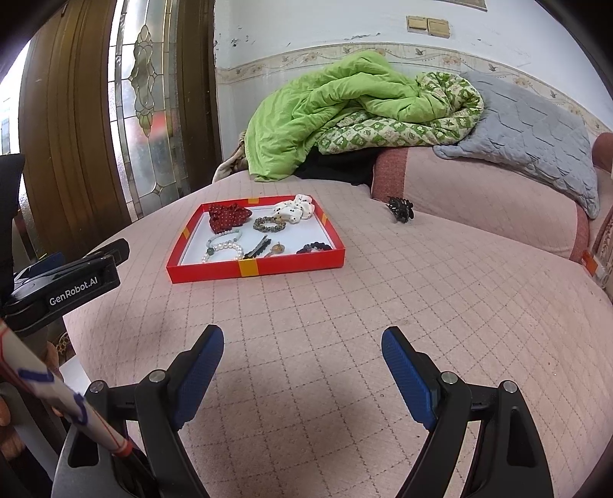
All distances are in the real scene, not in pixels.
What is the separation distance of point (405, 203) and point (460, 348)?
37.8 cm

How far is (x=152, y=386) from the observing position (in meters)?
0.06

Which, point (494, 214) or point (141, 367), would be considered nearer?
point (141, 367)

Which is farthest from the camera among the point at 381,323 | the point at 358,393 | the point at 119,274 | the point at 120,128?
the point at 120,128

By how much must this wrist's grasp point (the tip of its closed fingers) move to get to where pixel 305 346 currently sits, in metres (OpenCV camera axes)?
(0.002, 0.048, 0.105)

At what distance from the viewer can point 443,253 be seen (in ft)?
1.27

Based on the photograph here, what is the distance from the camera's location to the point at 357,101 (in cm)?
64.6

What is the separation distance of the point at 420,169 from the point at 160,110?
106.9cm

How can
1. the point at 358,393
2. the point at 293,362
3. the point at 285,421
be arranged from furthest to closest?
the point at 293,362 > the point at 358,393 > the point at 285,421

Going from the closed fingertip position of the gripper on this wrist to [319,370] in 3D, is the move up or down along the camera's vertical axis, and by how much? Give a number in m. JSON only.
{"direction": "down", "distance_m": 0.065}

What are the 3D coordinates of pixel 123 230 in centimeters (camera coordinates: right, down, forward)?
(-50.5, -9.7, 51.8)

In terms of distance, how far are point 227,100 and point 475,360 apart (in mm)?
1410

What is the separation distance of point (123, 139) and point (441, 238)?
44.96 inches

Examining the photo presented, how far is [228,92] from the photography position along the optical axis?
3.212 feet

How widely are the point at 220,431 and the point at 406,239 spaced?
0.43 m

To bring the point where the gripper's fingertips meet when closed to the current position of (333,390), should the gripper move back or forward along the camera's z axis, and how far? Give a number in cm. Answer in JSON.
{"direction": "forward", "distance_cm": 6.1}

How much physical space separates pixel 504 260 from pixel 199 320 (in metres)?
0.57

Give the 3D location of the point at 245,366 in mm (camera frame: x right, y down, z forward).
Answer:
(-56, 100, 212)

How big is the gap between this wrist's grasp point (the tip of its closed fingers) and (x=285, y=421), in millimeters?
102

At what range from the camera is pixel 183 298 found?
29.0 cm

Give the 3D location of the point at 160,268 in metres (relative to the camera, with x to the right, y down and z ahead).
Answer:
(-0.241, 0.007, 0.348)

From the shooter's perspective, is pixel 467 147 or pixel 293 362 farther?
pixel 467 147

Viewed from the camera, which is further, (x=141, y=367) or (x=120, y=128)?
(x=120, y=128)

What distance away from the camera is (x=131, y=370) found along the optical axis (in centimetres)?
19.2

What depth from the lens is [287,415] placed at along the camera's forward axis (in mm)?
170

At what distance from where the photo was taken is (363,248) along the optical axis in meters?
0.40

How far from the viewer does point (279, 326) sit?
0.26 meters
